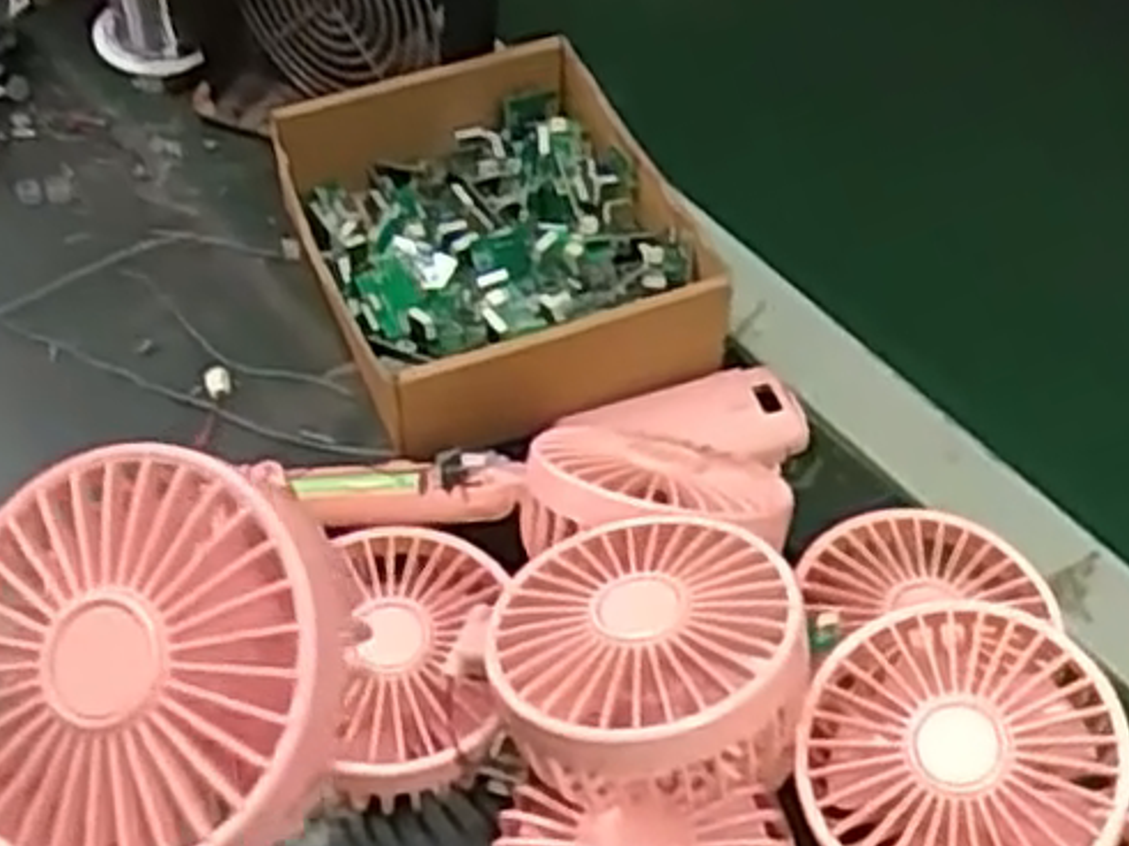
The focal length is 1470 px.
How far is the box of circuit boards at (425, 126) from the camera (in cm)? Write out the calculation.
Edges: (323, 301), (667, 180)
Actual span ≈ 15.1 cm
Apparent span = sqrt((667 - 323)^2 + (301 - 180)^2) = 365 px
Depth = focal length * actual span / apparent span = 1470 * 15.1 / 365 = 60.8 cm
